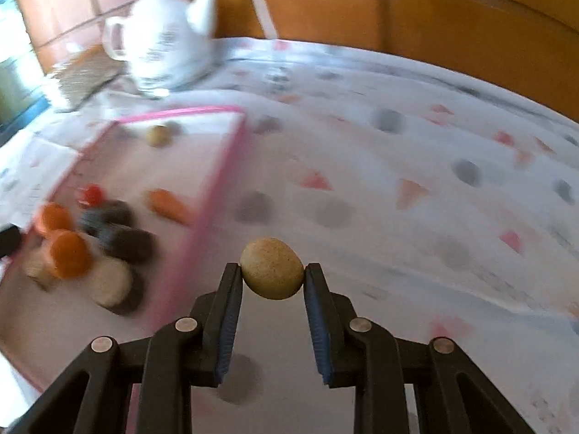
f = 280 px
**Scanning the photo from the right edge inward, does the small tan round fruit at pixel 272,267 show up later than the white kettle at pixel 167,34?**
No

**For someone facing the camera, would it be right to tell them the small tan round fruit at pixel 272,267 is on their left compared to the tomato at pixel 90,195?**
Yes

**Would turning the camera right swing it toward or away from the white kettle at pixel 167,34?**
Away from

**If this image were a map with north pointing up, which of the tomato at pixel 90,195 or the white kettle at pixel 167,34 would lie further north?**
The white kettle

